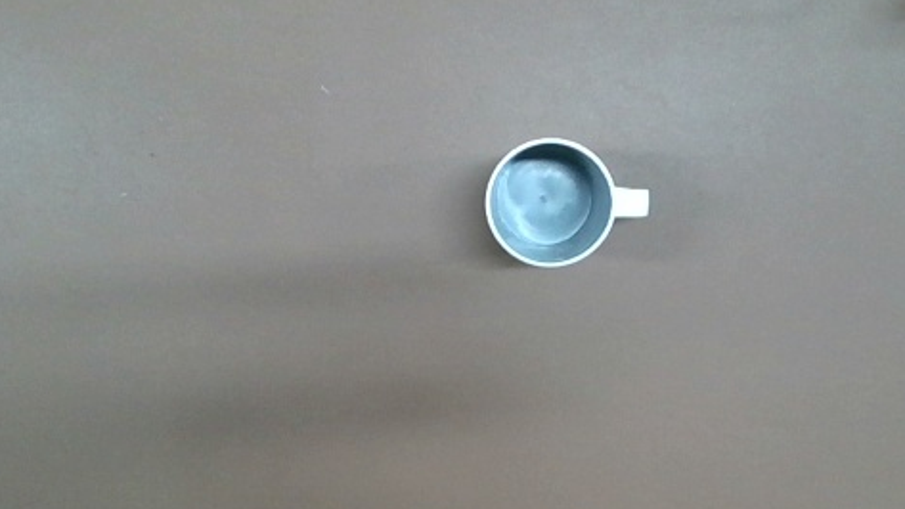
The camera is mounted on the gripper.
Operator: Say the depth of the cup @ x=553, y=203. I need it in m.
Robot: 0.554 m
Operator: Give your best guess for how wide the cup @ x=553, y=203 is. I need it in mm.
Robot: 97 mm
